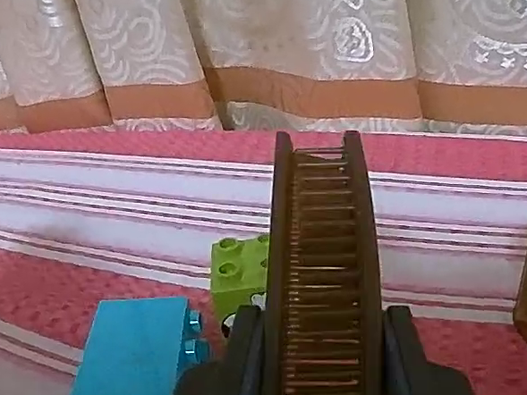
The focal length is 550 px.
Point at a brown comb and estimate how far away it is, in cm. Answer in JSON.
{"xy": [321, 315], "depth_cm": 11.4}
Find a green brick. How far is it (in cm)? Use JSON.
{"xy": [241, 271], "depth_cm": 20.5}
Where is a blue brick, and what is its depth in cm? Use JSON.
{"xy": [129, 365], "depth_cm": 17.7}
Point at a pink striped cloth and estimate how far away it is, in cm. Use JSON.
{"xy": [446, 208], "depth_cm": 29.9}
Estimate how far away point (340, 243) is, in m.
0.124
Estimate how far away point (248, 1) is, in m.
0.371
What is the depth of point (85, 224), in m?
0.311
